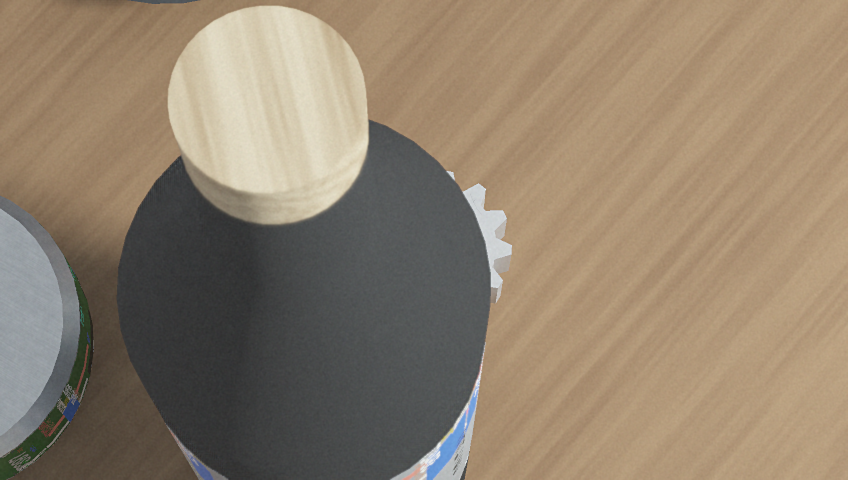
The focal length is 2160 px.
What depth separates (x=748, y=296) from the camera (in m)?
0.629

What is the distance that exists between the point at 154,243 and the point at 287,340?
1.54 inches

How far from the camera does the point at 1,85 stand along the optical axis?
645mm

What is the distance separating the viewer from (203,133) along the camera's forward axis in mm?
325

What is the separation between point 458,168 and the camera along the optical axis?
25.16 inches

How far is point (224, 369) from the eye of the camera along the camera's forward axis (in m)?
0.406

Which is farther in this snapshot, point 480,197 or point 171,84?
point 480,197

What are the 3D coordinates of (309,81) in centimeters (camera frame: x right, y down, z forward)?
(-1.7, -2.4, 32.7)

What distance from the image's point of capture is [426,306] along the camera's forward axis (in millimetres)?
410

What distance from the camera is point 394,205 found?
39.7 centimetres

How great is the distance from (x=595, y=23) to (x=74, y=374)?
0.619ft

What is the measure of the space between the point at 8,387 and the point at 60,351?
17mm

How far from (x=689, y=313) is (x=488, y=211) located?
0.067 m

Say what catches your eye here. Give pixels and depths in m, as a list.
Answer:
- bottle (302, 271): 0.368 m

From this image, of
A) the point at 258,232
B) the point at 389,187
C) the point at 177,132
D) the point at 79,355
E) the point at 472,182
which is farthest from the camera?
the point at 472,182

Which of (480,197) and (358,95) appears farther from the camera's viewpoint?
(480,197)

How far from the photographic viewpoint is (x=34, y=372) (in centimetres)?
58.6

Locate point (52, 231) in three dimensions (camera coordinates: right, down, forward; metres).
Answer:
(-0.109, -0.002, 0.633)
